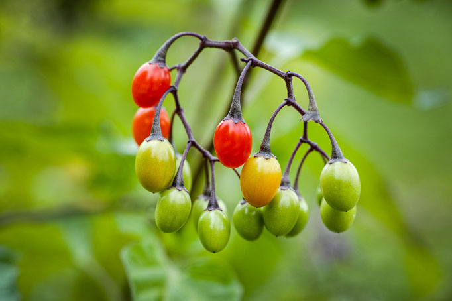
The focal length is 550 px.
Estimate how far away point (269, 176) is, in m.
0.11
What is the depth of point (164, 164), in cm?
11.3
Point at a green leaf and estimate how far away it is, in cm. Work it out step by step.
Pixel: (367, 67)
Endpoints: (306, 51), (412, 85)
Size in pixels = √((412 - 306)² + (85 - 51)²) = 111 px
Actual size ≈ 3.5 cm
Distance = focal length · actual size / size in pixels = 550 · 3.5 / 111 = 17.3 cm
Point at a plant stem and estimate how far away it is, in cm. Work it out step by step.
Pixel: (237, 97)
Endpoints: (234, 122), (248, 61)
Size in pixels = √((248 - 234)² + (122 - 61)²) = 63 px
Actual size ≈ 1.3 cm
Distance = focal length · actual size / size in pixels = 550 · 1.3 / 63 = 11.3 cm
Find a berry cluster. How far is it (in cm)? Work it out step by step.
Pixel: (233, 154)
Endpoints: (132, 94), (350, 223)
Size in pixels = √((350 - 132)² + (223 - 94)²) = 253 px
Actual size ≈ 5.3 cm
Distance = focal length · actual size / size in pixels = 550 · 5.3 / 253 = 11.5 cm
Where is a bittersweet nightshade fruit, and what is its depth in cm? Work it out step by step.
Pixel: (155, 164)
Endpoints: (154, 192), (156, 139)
Size in pixels = √((156 - 154)² + (192 - 139)²) = 53 px
Actual size ≈ 1.1 cm
Distance = focal length · actual size / size in pixels = 550 · 1.1 / 53 = 11.4 cm
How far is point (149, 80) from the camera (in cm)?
12.1
